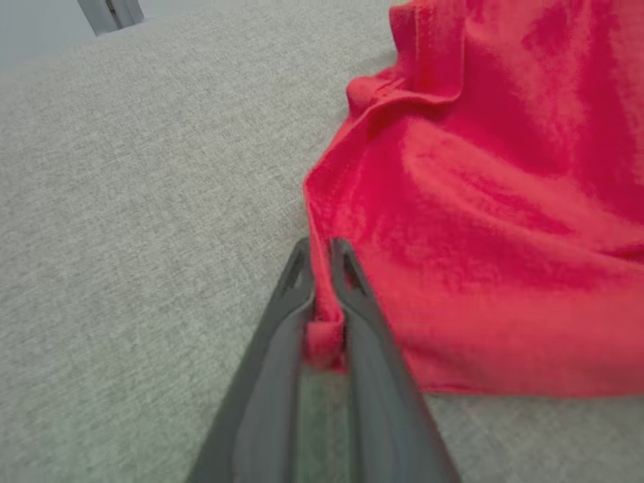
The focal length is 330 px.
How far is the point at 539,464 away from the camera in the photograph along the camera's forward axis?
7.8 cm

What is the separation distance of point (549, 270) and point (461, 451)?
0.052m

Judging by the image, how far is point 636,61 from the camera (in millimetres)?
110

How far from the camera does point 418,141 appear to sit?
114 millimetres

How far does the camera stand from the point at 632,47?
0.112m

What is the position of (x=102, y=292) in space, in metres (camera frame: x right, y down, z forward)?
(-0.066, 0.016, 0.096)

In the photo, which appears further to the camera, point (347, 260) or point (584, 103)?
point (584, 103)

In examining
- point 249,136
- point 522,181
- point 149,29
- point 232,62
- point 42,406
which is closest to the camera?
point 42,406

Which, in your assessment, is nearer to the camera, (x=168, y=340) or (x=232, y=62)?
(x=168, y=340)

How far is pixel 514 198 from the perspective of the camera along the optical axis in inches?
4.14

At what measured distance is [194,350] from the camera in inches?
3.48

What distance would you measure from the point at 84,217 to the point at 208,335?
0.216 feet

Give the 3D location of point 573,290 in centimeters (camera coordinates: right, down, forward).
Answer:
(6.7, 1.3, 8.8)

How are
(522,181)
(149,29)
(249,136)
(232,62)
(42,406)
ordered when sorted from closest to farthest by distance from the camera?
(42,406)
(522,181)
(249,136)
(232,62)
(149,29)

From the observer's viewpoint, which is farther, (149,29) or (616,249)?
(149,29)

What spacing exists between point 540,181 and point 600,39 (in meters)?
0.064

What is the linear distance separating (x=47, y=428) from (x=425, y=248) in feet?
0.363

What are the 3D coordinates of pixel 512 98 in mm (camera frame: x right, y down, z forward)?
(68, -51, 115)

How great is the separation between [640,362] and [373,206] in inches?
3.10

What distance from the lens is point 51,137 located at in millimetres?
135

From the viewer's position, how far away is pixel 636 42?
112 mm

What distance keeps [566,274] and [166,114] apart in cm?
15.9

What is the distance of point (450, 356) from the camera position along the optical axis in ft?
0.281
